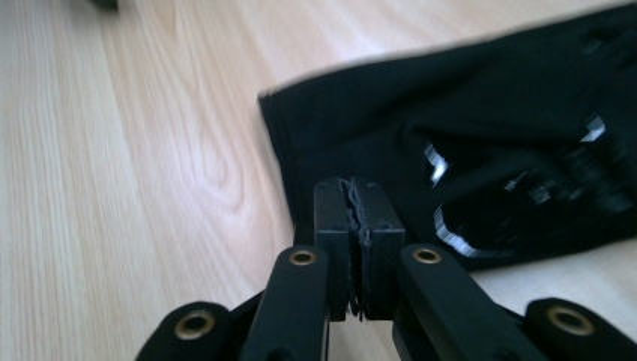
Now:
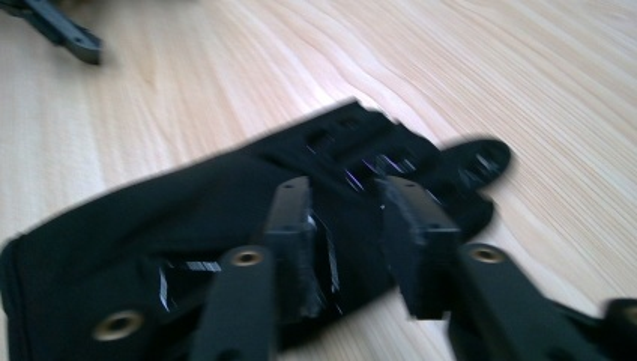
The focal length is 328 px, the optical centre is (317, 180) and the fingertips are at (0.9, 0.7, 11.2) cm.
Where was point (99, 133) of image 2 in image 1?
[118, 85]
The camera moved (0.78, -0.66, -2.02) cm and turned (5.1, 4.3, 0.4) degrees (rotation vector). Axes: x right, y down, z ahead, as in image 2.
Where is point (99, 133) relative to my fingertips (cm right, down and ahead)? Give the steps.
Match in image 1: (118, 85)
Lens distortion: small
Corrected for the turn = (118, 85) rotated by (-5.1, -4.3, -0.4) degrees = (87, 114)
Parallax in y = 114 - 133 = -19 px
Pixels from centre = 114 - 180 = -66 px
Depth = (focal length * move down - pixels from centre * move ahead) / parallax = (328 * (-0.66) - (-66) * (-2.02)) / (-19) = (-216.48 - 133.32) / (-19) = -349.8 / (-19) = 18.4 cm
Right of the camera ~ -12.4 cm
Down from the camera ~ -2.7 cm
Offset = (right, down, depth) - fingertips = (-12.4, -2.7, 18.4) - (0.9, 0.7, 11.2) = (-13.3, -3.4, 7.2) cm
Between the fingers? no
